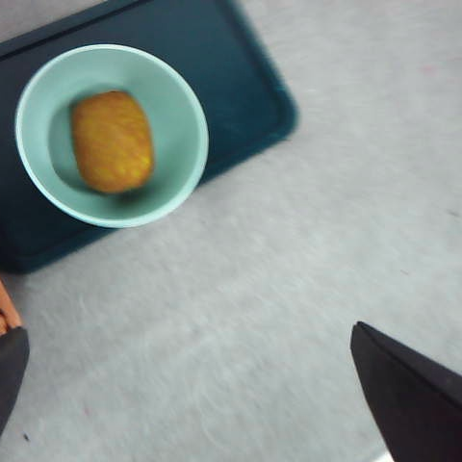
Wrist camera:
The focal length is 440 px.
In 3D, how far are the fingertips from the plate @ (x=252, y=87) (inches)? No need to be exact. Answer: ~12 in.
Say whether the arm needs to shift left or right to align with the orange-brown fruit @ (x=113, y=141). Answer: Left.
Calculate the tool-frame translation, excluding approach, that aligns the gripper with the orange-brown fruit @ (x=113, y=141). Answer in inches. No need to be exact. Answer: Left 2 in, up 1 in.
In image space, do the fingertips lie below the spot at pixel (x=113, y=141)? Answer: Yes.
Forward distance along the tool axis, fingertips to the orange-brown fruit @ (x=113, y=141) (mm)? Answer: ~196 mm.
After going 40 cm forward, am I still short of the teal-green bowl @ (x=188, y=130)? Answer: No.
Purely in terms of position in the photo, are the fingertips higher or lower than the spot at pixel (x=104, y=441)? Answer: Higher.
